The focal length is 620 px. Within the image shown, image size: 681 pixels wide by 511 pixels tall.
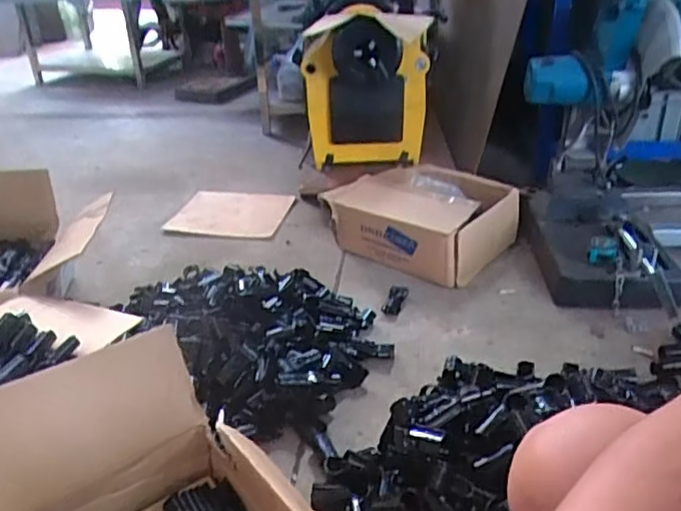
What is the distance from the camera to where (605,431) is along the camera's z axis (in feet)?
1.38

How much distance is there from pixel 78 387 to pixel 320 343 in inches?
19.06

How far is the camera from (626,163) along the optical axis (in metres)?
1.74

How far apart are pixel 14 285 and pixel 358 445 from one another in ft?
2.53

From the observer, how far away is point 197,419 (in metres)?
0.80

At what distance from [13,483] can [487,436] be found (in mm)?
546

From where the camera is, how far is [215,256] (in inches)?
67.16

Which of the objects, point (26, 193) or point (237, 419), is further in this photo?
point (26, 193)

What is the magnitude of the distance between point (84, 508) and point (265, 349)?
39.9 cm

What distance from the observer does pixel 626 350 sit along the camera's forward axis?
1.14 metres

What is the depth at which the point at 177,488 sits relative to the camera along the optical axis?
2.635 feet

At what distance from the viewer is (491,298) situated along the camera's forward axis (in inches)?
51.06

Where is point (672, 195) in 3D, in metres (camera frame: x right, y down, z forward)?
(0.937, -0.168, 1.739)

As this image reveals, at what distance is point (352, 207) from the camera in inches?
57.01

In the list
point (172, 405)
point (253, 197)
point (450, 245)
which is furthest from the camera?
point (253, 197)

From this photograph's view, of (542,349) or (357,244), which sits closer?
(542,349)

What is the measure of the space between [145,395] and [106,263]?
86.9 cm

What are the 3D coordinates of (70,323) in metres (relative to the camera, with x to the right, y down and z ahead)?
(-0.482, 0.121, 1.100)

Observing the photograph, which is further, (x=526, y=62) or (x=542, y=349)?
(x=526, y=62)

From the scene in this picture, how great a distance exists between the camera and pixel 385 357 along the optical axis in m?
1.12

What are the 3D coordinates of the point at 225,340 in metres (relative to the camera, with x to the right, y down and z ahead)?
(-0.200, 0.148, 1.076)

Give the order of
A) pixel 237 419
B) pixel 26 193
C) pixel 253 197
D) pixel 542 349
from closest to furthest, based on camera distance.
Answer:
pixel 237 419 → pixel 542 349 → pixel 26 193 → pixel 253 197

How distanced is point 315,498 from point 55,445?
34.3 cm
